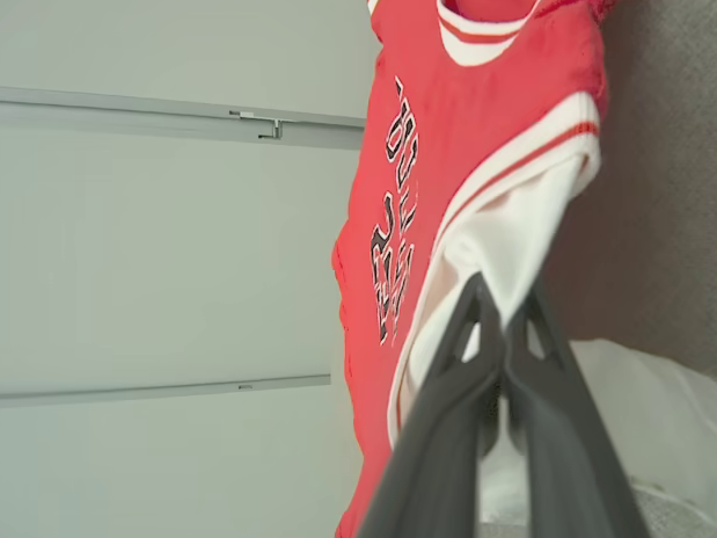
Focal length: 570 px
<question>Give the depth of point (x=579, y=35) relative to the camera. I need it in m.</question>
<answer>Around 0.116 meters.</answer>
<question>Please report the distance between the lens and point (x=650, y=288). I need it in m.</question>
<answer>The depth is 0.149 meters.</answer>
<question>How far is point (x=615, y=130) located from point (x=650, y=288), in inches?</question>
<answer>Around 1.9 inches.</answer>
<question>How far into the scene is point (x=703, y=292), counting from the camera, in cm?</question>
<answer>Depth: 13.1 centimeters.</answer>
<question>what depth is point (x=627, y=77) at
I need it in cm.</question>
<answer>I'd say 14.8 centimeters.</answer>
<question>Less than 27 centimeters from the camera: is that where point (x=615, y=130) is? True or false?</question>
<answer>true</answer>
